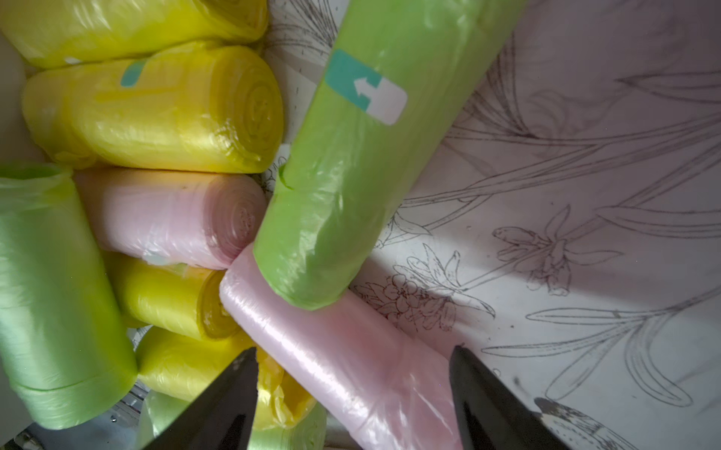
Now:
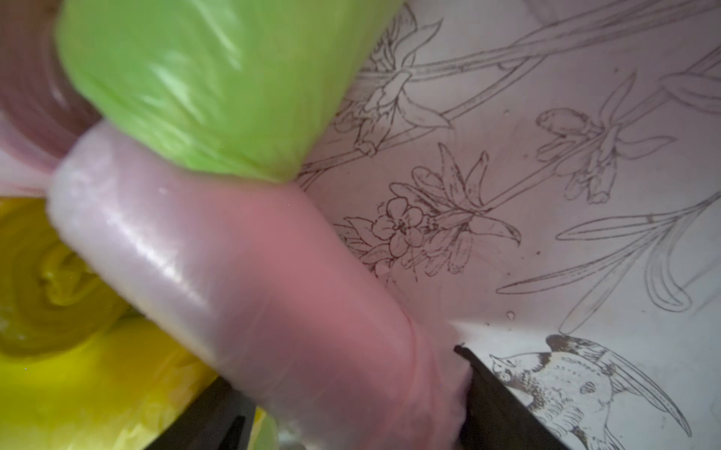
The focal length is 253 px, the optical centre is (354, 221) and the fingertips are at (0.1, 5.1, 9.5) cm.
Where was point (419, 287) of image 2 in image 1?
[419, 336]
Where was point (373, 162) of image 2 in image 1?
[381, 252]
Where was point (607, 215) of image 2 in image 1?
[570, 306]
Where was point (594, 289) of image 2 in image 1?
[573, 365]
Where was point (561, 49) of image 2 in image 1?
[503, 190]
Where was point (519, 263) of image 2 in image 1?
[496, 331]
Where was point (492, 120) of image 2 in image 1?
[459, 232]
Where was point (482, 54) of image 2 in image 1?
[446, 193]
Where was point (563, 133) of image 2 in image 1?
[516, 243]
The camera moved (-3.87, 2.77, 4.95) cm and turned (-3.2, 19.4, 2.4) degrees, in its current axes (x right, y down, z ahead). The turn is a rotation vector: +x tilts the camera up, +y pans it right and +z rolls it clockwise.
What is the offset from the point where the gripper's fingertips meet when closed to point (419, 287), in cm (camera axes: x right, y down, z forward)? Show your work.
In image 1: (419, 336)
Lens distortion: small
Corrected for the turn = (419, 336) rotated by (3.2, -19.4, -2.4) degrees = (336, 315)
Shift in x = 336 - 419 = -83 px
Pixels from centre = 336 - 354 = -18 px
Depth = (focal length * move right - pixels from centre * move ahead) / shift = (253 * (-3.87) - (-18) * 4.95) / (-83) = (-979.11 - (-89.1)) / (-83) = -890.01 / (-83) = 10.7 cm
Right of the camera ~ 2.7 cm
Down from the camera ~ 2.6 cm
Offset = (right, down, depth) - fingertips = (2.7, 2.6, 10.7) - (0.1, 5.1, 9.5) = (2.6, -2.5, 1.2) cm
If I closed now, would that point be between the fingertips? no
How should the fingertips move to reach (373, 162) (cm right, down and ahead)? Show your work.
In image 1: (381, 252)
Lens distortion: small
Corrected for the turn = (381, 252) rotated by (3.2, -19.4, -2.4) degrees = (295, 239)
Shift in x = 295 - 373 = -78 px
Pixels from centre = 295 - 354 = -59 px
Depth = (focal length * move right - pixels from centre * move ahead) / shift = (253 * (-3.87) - (-59) * 4.95) / (-78) = (-979.11 - (-292.05)) / (-78) = -687.06 / (-78) = 8.8 cm
Right of the camera ~ 0.7 cm
Down from the camera ~ -1.9 cm
Offset = (right, down, depth) - fingertips = (0.7, -1.9, 8.8) - (0.1, 5.1, 9.5) = (0.6, -7.0, -0.7) cm
If I closed now, would that point be between the fingertips? no
